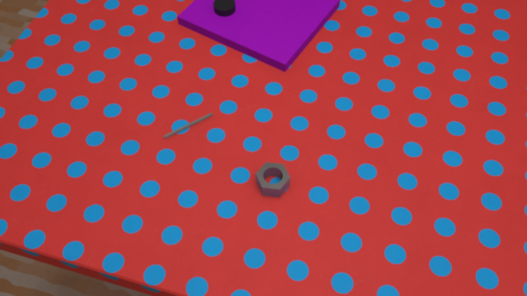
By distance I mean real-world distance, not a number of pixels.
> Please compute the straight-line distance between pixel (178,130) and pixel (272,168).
12.5 centimetres
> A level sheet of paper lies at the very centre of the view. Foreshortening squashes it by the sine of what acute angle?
55 deg
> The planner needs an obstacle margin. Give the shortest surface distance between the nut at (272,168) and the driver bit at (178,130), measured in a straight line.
9.9 centimetres
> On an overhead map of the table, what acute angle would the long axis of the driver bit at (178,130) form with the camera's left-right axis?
33 deg
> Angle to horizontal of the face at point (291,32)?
0 deg
